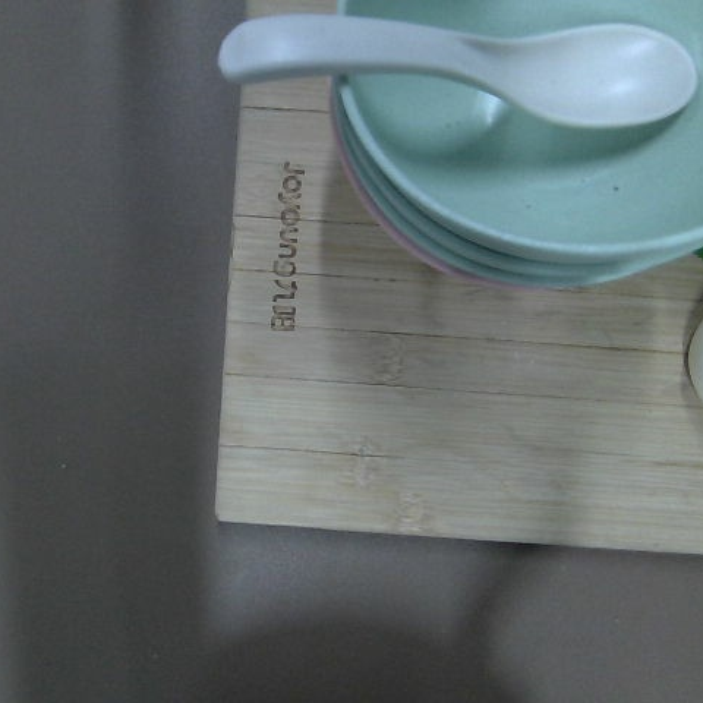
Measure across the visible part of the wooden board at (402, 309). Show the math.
True size ≈ 19.6 cm
Opposite edges: (228, 298), (693, 328)
Apparent size = √((693 − 228)² + (328 − 298)²) = 466 px
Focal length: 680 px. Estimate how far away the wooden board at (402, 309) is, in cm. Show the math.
Distance = focal length × true size ÷ apparent size = 680 × 19.6 ÷ 466 = 28.6 cm
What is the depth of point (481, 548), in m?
0.301
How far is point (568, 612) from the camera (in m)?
0.302
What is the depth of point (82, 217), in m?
0.298
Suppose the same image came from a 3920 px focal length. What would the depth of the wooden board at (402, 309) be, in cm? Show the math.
Distance = focal length × true size ÷ apparent size = 3920 × 19.6 ÷ 466 = 164.9 cm
